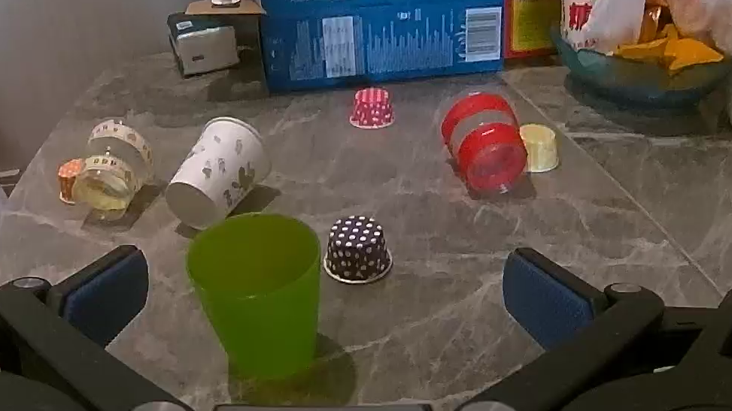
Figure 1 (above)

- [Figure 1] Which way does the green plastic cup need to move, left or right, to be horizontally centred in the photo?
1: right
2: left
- 1: right
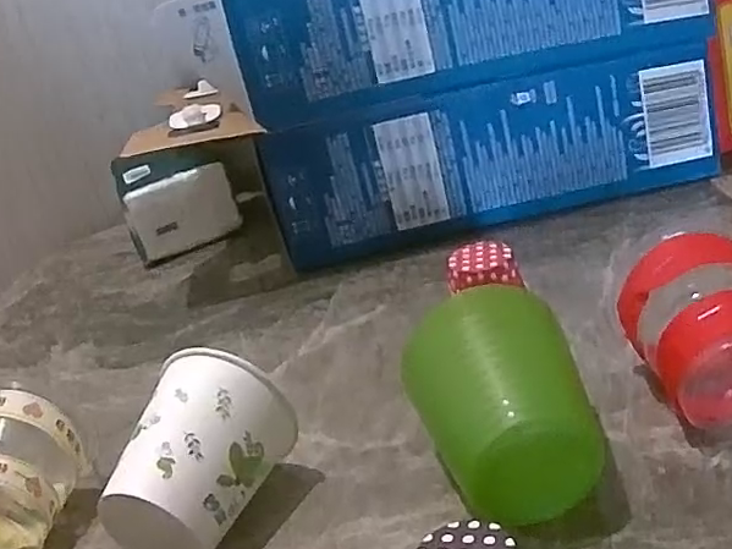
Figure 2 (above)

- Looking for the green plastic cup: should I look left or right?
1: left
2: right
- 2: right
